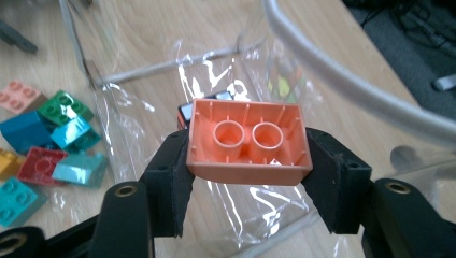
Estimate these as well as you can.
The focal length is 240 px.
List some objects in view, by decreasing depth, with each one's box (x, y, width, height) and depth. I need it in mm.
1. clear plastic bag: [48, 0, 406, 257], 301 mm
2. teal toy block: [38, 90, 56, 36], 240 mm
3. red toy block: [0, 81, 47, 33], 235 mm
4. blue toy block: [51, 116, 50, 37], 222 mm
5. blue toy block: [0, 111, 57, 44], 219 mm
6. red toy block: [17, 147, 51, 39], 218 mm
7. blue toy block: [52, 154, 54, 34], 212 mm
8. blue toy block: [0, 177, 46, 50], 201 mm

